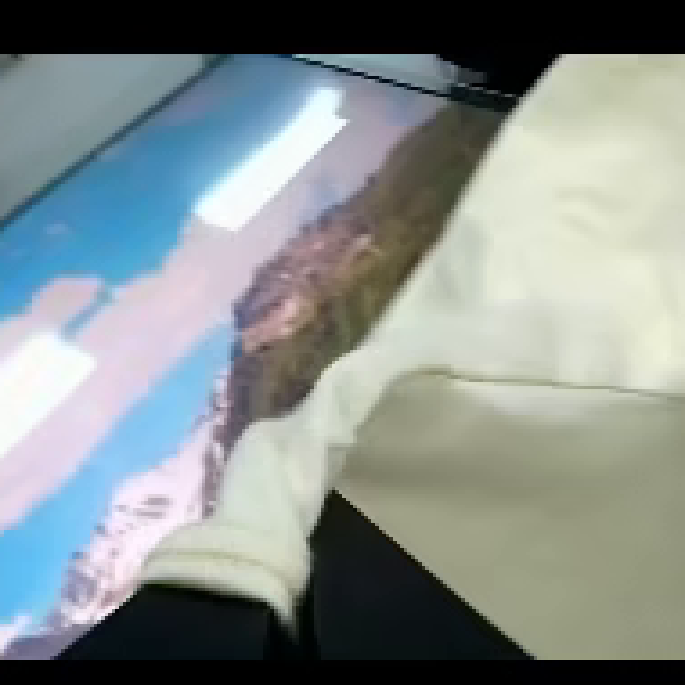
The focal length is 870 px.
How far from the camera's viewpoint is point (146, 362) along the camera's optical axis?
95.6 cm

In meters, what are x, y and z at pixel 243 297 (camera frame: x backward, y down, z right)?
(-1.028, -0.054, -0.118)

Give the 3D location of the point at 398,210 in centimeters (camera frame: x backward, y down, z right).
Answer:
(-113.8, -17.1, 7.2)

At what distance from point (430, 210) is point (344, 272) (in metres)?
0.162

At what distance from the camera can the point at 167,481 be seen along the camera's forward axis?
2.776 feet

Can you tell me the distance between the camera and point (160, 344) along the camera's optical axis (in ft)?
3.196

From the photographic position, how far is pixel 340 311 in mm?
1008

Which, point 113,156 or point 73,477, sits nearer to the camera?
point 73,477

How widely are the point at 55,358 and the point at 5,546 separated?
23.4cm

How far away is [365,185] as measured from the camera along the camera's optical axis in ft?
3.866

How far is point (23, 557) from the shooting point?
0.794 metres

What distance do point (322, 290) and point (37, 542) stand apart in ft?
1.421

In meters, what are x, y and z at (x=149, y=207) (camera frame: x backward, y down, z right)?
(-1.156, -0.182, -0.258)

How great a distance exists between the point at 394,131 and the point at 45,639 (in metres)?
0.843

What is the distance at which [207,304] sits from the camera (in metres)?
1.019

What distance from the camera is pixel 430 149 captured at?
4.044ft

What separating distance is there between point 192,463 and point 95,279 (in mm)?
317

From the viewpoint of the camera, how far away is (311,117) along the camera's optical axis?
1.297m

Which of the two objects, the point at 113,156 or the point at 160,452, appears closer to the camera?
the point at 160,452

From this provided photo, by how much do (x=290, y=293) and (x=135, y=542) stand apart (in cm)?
36.2
